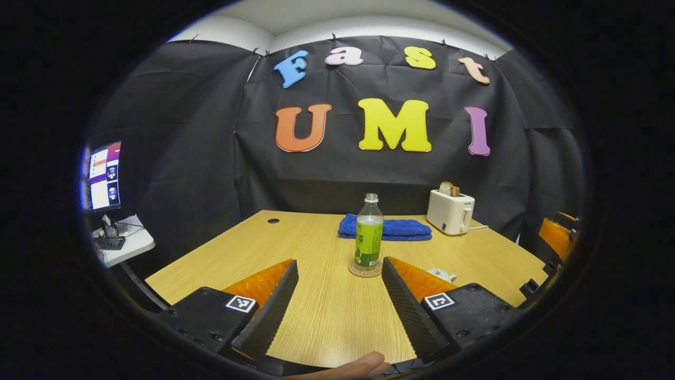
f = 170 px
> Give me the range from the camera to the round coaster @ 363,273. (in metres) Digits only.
0.340
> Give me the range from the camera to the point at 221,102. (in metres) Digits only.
0.609
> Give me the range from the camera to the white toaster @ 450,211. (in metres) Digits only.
0.504
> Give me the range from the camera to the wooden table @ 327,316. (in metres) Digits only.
0.215
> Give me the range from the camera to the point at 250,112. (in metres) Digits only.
0.742
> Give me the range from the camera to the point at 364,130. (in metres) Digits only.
0.701
